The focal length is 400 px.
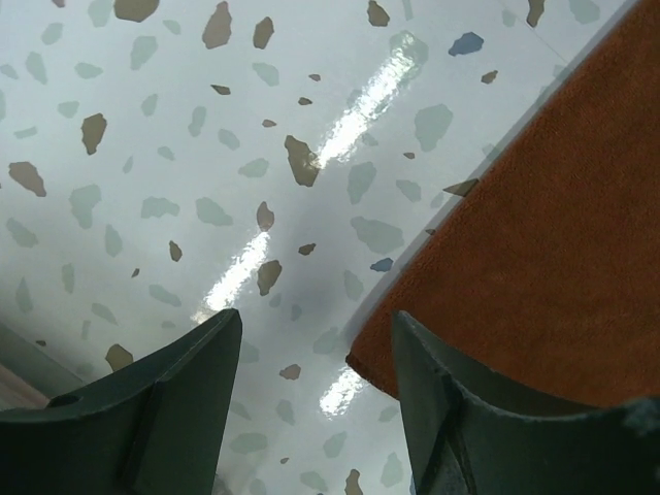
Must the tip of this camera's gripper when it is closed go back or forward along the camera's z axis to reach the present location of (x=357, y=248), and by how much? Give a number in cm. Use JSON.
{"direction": "forward", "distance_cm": 5.0}

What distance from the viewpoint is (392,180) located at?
19.2 centimetres

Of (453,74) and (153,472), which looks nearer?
(153,472)

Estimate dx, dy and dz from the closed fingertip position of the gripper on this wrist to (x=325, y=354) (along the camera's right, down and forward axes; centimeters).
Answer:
(0.2, 2.9, 5.9)

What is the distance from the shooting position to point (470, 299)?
0.644 feet

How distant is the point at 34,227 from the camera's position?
19.7cm

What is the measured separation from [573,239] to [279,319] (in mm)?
148

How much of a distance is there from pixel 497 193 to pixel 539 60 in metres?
0.063

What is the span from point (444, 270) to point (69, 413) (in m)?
0.162

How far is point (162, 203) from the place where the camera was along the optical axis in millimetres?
195

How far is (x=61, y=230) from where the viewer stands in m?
0.197

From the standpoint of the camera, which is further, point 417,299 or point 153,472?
point 417,299

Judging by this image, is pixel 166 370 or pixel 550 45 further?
pixel 550 45

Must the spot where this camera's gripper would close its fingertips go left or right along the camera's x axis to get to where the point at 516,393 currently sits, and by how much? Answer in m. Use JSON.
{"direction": "right", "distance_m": 0.041}

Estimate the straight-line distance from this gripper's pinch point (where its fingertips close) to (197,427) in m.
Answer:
0.059

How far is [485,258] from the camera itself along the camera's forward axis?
0.631ft

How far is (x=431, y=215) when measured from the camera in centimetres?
19.5

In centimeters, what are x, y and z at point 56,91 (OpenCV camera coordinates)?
(-13.1, -7.5, 18.6)

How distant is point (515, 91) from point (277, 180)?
118mm

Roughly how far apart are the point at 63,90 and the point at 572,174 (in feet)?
0.791

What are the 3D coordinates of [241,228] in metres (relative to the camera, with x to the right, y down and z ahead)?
(-0.046, -0.011, 0.196)

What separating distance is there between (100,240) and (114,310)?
0.036 meters

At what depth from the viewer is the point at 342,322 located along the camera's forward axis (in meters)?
0.204

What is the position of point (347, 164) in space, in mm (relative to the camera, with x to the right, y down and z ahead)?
(5, -41, 191)

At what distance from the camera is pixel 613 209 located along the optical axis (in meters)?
0.187
